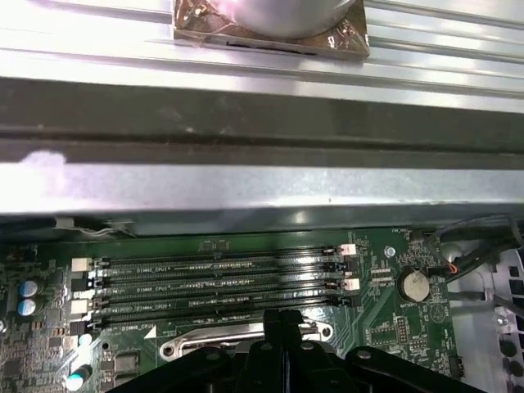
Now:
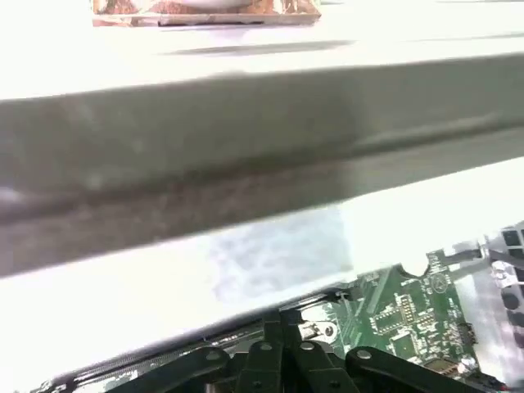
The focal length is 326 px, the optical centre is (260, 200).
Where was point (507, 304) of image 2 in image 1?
[503, 351]
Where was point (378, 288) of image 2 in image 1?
[378, 304]
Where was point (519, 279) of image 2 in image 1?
[519, 328]
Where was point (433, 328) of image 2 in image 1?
[424, 353]
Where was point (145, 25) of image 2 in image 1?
[215, 43]
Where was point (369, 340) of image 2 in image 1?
hidden
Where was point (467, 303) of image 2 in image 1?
[463, 339]
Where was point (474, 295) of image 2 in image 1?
[471, 334]
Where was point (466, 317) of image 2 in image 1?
[458, 350]
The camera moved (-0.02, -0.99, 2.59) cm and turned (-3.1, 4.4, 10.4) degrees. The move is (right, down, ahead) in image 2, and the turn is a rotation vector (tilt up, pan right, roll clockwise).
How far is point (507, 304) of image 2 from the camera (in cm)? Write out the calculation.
Same point in image 1: (503, 351)
Lens distortion: small
Corrected for the turn = (503, 351) rotated by (3.1, -4.4, -10.4) degrees = (482, 282)
Disparity in x = 482 - 507 = -25 px
Pixels from centre = 482 - 260 = 222 px
Depth = (focal length * move right - pixels from centre * move ahead) / disparity = (326 * (-0.02) - 222 * 2.59) / (-25) = (-6.52 - 574.98) / (-25) = -581.5 / (-25) = 23.3 cm
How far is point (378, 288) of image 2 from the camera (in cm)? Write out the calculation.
Same point in image 1: (378, 304)
Lens distortion: small
Corrected for the turn = (378, 304) rotated by (3.1, -4.4, -10.4) degrees = (364, 263)
Disparity in y = 263 - 288 = -25 px
Pixels from centre = 263 - 200 = 63 px
Depth = (focal length * move down - pixels from centre * move ahead) / disparity = (326 * (-0.99) - 63 * 2.59) / (-25) = (-322.74 - 163.17) / (-25) = -485.91 / (-25) = 19.4 cm
